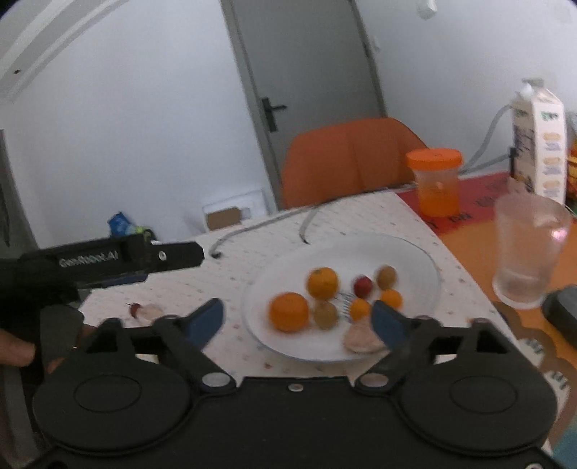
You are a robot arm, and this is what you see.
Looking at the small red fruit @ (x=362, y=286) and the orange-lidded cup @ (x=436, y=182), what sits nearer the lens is the small red fruit.
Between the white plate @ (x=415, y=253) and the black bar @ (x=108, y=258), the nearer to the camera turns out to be the black bar.
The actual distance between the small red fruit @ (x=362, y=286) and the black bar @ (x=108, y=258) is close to 23.5cm.
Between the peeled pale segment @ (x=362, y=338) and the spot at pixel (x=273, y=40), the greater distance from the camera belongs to the spot at pixel (x=273, y=40).
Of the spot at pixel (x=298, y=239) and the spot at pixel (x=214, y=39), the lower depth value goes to the spot at pixel (x=298, y=239).
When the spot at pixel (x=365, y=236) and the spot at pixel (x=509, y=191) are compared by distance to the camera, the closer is the spot at pixel (x=365, y=236).
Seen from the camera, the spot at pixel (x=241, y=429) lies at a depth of 4.1cm.
